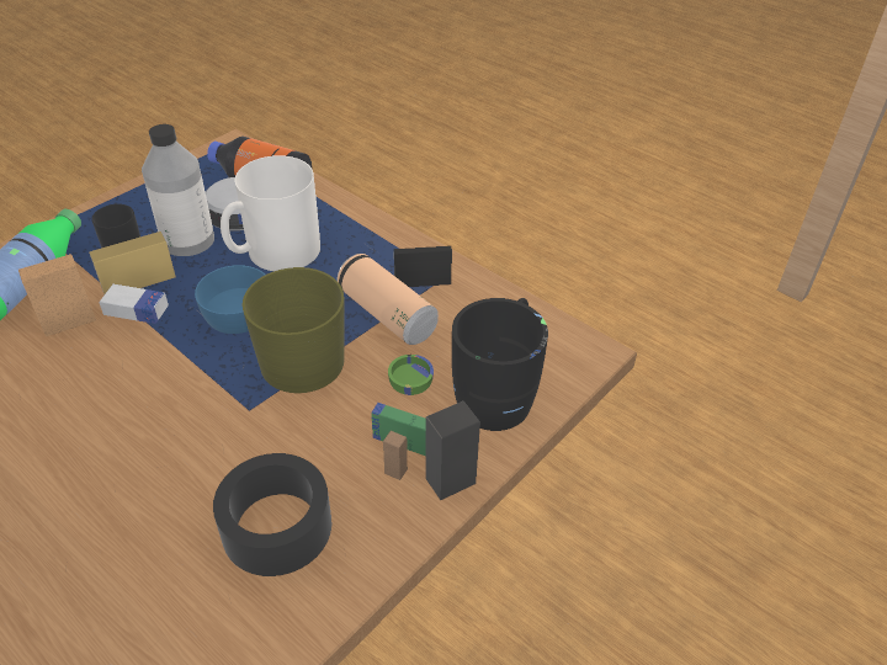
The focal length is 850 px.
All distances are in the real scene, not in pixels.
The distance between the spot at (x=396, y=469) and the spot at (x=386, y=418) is 0.05 metres.
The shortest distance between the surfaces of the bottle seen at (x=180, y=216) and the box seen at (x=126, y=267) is 0.02 metres.
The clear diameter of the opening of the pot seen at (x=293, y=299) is 0.10 metres.
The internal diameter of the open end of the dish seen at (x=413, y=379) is 0.04 metres.
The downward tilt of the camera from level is 44°.
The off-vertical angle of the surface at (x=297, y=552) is 0°.
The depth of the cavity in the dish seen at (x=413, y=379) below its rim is 0.01 metres.
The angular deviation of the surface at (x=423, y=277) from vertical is 0°.
